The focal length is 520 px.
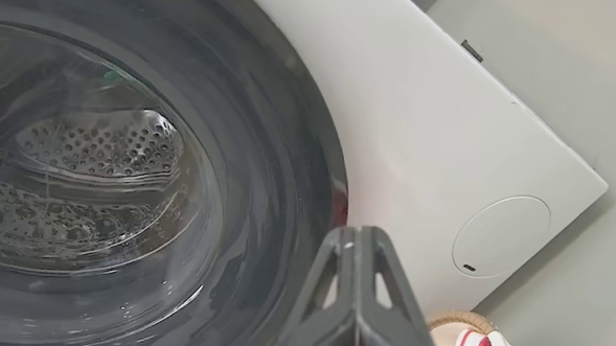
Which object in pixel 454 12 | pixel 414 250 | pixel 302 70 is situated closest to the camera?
pixel 302 70

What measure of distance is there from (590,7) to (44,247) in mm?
760

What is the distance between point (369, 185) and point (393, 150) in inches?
1.54

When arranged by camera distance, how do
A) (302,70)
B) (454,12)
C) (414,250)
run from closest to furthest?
(302,70)
(414,250)
(454,12)

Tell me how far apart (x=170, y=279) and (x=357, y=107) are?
0.241m

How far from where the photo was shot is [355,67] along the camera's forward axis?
0.397 meters

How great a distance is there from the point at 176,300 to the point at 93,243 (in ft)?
0.304

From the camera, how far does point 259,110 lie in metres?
0.393

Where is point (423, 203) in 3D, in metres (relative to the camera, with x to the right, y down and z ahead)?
(0.108, 0.027, 0.478)

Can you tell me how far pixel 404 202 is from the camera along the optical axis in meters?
0.472

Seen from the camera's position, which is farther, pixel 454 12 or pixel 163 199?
pixel 454 12

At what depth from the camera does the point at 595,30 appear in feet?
2.319

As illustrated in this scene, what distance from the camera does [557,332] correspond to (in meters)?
0.522

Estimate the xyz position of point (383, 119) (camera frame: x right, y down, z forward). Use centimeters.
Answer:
(6.2, -4.4, 42.4)

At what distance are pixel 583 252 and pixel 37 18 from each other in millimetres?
547

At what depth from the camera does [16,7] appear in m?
0.359

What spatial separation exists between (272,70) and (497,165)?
23.0 centimetres

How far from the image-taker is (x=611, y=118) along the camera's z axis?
610 mm

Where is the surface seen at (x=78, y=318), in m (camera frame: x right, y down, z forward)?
(-0.220, 0.141, 0.520)

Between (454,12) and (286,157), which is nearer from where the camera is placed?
(286,157)

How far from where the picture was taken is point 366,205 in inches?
18.35

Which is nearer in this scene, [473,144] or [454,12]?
[473,144]

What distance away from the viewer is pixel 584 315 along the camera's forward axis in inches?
19.97
